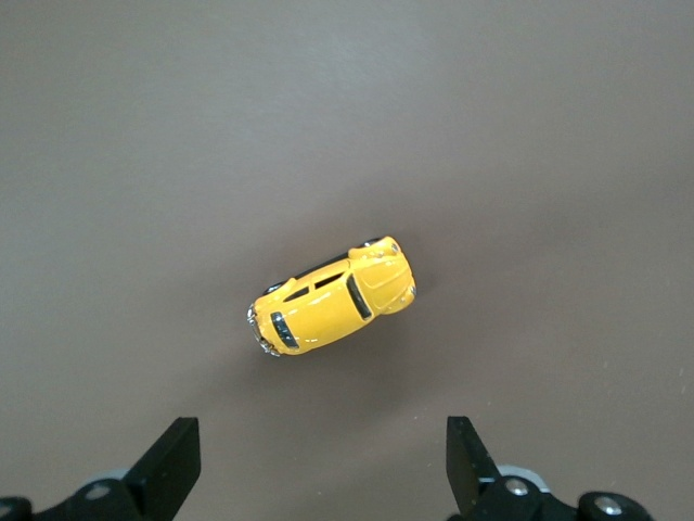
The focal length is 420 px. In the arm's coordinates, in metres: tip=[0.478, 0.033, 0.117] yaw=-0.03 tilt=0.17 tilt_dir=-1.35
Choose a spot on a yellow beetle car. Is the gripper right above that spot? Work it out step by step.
Yellow beetle car: pixel (307, 312)
Going straight down, the gripper lands at: (326, 329)
Gap right in the image ~ -0.011 m
Gap up in the image ~ 0.012 m
Image right, in the arm's axes = (cos(yaw), sin(yaw)) = (cos(-0.03), sin(-0.03)) = (1.000, -0.030)
Image up, in the arm's axes = (-sin(yaw), cos(yaw)) = (0.030, 1.000)
Move = gap right * image right + gap up * image up = -0.011 * (1.000, -0.030) + 0.012 * (0.030, 1.000) = (-0.011, 0.012) m
Goal = tip + move = (0.478, 0.033) + (-0.011, 0.012) = (0.467, 0.045) m
Distance to move = sqrt((-0.011)**2 + 0.012**2) = 0.016 m
Lined up (within 0.02 m)? 0.016 < 0.02, so yes
